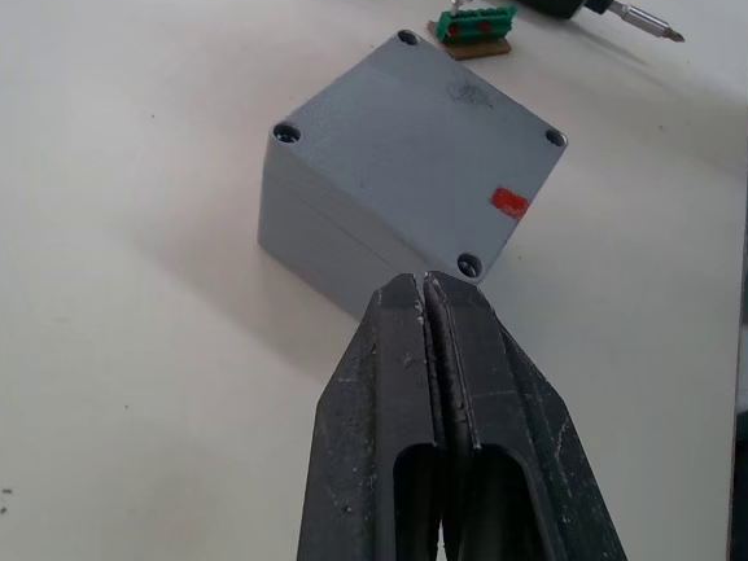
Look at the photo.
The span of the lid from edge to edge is 2.7 inches.
